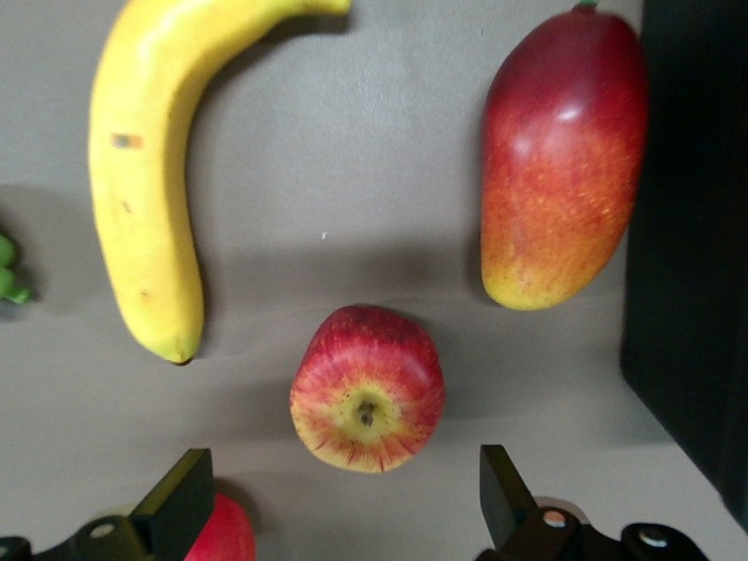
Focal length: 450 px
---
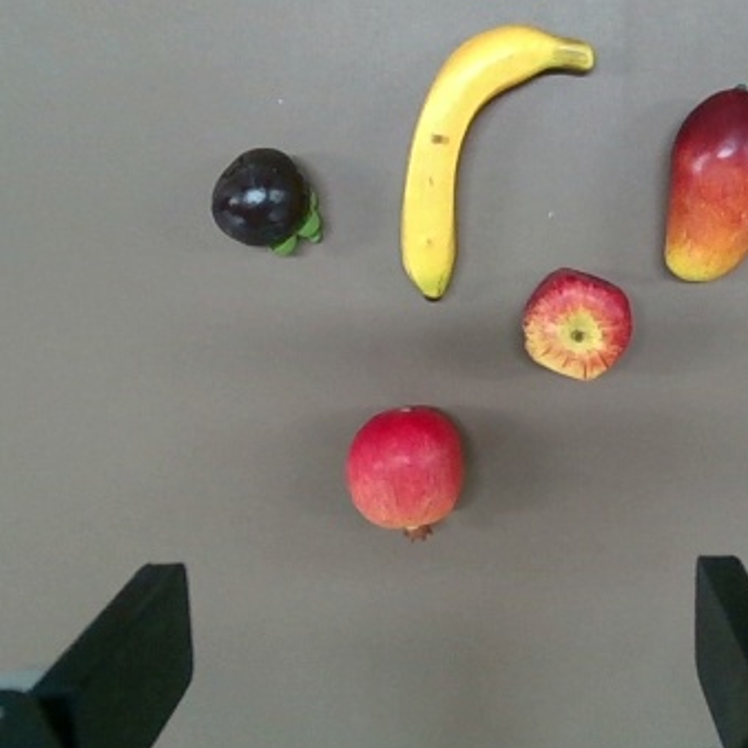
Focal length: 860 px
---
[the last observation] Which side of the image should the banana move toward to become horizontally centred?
left
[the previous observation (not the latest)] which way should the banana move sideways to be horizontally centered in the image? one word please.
right
